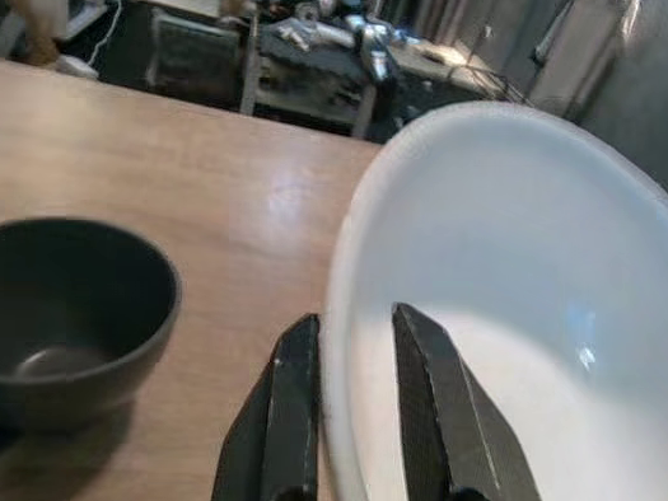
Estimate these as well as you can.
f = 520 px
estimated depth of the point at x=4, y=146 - 0.386 m
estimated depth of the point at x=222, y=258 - 0.347 m
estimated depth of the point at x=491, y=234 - 0.156 m
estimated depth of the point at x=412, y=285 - 0.140 m
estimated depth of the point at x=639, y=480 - 0.147 m
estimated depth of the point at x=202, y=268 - 0.332 m
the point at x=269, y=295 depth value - 0.328 m
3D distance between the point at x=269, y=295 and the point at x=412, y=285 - 0.199 m
